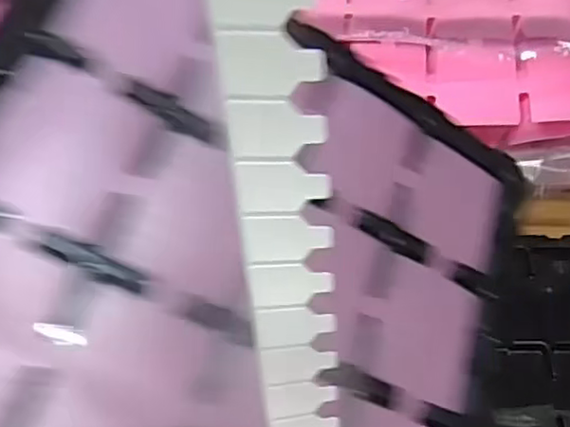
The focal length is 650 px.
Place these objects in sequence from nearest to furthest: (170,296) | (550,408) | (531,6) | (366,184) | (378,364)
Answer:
(170,296) → (378,364) → (366,184) → (550,408) → (531,6)

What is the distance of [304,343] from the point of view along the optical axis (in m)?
0.24

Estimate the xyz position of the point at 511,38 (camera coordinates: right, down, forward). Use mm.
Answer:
(216, -165, 617)

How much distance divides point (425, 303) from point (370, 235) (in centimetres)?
5.9

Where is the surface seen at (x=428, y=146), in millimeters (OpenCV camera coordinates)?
(107, -49, 478)

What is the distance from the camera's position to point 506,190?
19.47 inches

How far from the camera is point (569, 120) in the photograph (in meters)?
0.56

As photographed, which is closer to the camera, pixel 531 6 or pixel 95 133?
pixel 95 133

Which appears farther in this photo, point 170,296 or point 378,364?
point 378,364

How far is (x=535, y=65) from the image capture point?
0.59m

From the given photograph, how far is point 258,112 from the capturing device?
0.627ft

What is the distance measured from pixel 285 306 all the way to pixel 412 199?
24.4 cm

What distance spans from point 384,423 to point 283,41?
27.5 centimetres

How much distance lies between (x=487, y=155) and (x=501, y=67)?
0.14 metres

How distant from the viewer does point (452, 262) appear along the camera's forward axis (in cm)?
44.6

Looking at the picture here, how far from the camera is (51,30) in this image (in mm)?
380

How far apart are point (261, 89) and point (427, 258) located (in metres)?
0.28

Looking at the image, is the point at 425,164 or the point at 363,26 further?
the point at 363,26

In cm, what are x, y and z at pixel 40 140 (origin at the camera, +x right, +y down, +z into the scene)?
(-13.2, -3.9, 36.5)

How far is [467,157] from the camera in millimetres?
494

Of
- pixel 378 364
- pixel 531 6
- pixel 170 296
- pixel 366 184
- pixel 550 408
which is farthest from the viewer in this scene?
pixel 531 6

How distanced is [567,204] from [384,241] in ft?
1.21

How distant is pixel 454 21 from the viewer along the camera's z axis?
64.4 centimetres
